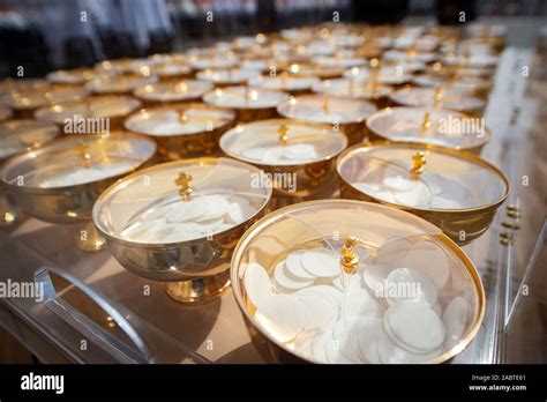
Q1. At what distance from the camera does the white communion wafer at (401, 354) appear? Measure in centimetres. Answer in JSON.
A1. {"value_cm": 24.0}

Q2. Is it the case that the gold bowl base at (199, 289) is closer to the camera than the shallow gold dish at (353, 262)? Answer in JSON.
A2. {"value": false}

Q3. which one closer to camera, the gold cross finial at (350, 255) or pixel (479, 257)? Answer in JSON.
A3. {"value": "gold cross finial at (350, 255)"}

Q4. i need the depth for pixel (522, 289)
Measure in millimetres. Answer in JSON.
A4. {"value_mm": 336}

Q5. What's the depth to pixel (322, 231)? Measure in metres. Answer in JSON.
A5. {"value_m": 0.318}

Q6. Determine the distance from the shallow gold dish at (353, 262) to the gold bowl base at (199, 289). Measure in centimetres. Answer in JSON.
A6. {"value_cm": 11.7}

